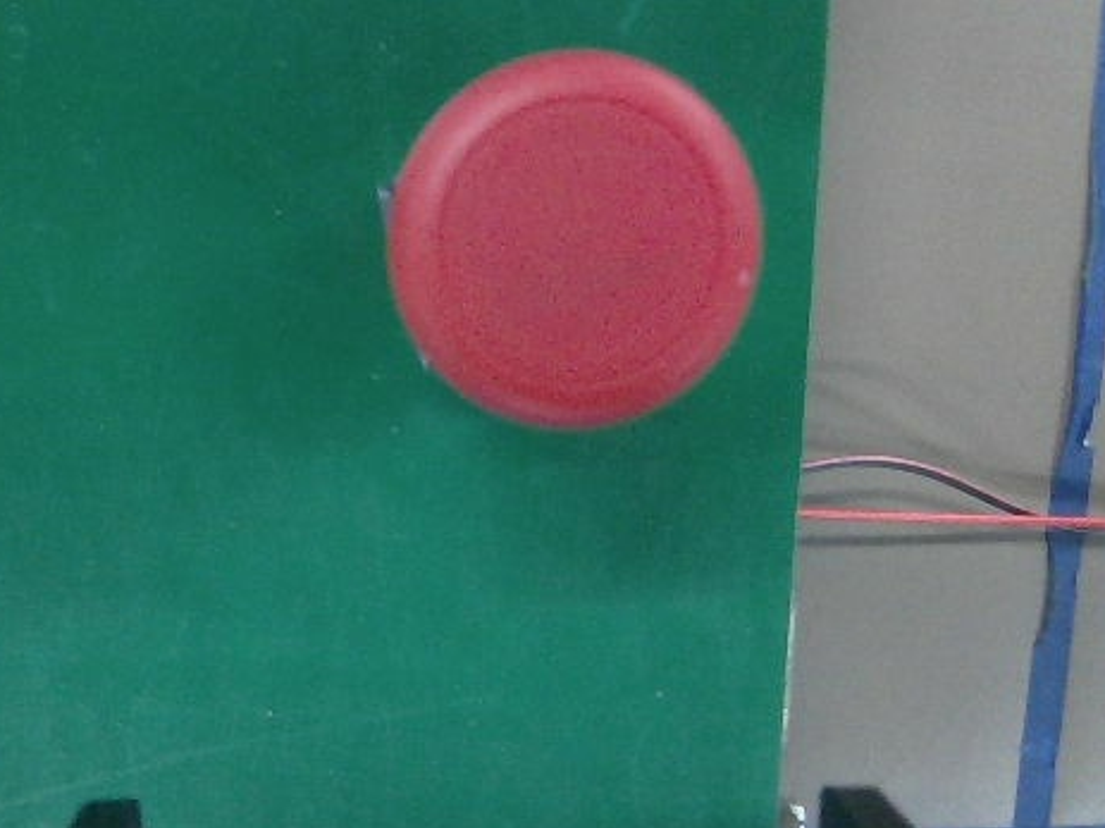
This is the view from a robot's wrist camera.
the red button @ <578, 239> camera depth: 15.8cm
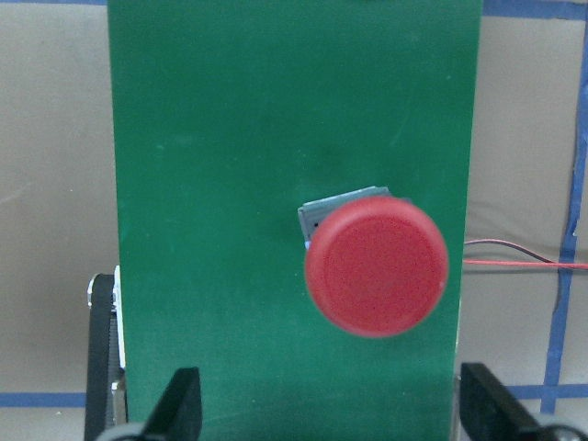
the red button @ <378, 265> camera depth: 13.7cm
